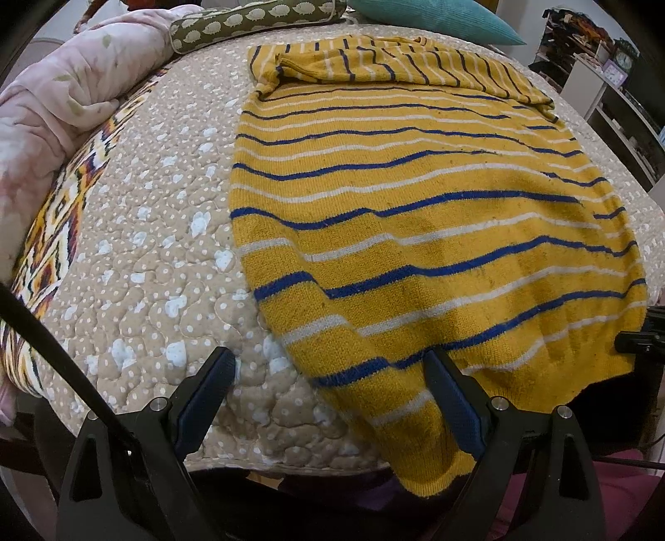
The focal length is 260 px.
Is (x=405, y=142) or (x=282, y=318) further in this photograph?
(x=405, y=142)

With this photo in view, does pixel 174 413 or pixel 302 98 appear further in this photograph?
pixel 302 98

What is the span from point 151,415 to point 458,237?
0.517 ft

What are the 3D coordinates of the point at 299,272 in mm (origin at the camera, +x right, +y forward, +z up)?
(-13, 110, 3)

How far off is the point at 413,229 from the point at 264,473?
14.9 centimetres

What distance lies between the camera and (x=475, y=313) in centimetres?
10.8

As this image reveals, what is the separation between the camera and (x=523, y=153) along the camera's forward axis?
14.8 cm

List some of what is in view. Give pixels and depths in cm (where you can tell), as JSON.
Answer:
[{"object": "bed", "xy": [166, 258], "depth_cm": 13.4}, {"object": "spotted bolster", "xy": [249, 25]}, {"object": "pink blanket", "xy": [75, 96]}, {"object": "sweater", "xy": [415, 232], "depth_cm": 12.8}]

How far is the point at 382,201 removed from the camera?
137 millimetres

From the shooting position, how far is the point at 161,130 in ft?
0.662

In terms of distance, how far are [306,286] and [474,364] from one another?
3.38 inches

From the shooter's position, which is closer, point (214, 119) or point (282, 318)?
point (282, 318)

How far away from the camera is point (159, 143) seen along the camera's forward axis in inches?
7.53

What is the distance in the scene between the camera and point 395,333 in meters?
0.110

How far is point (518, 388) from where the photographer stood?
0.094 metres

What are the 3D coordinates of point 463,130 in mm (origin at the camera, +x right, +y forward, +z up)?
(114, 170, 127)

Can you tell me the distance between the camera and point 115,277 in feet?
0.417

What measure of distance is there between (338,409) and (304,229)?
88 millimetres
